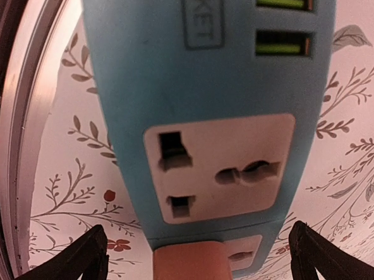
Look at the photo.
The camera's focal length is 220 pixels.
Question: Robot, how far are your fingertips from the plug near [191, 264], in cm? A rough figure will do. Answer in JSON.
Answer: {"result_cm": 3}

